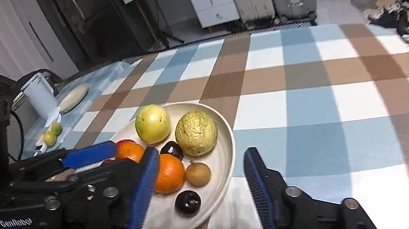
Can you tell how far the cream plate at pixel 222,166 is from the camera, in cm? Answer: I'd say 20.4 cm.
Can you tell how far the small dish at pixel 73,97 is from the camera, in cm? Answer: I'd say 84.5 cm.
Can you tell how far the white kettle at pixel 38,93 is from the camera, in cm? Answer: I'd say 84.1 cm.
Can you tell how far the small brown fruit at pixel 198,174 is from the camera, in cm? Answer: I'd say 18.7 cm.
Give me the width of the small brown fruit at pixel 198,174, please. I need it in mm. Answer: 25 mm, roughly.
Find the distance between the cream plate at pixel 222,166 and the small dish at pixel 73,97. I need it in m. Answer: Somewhere around 0.906 m.
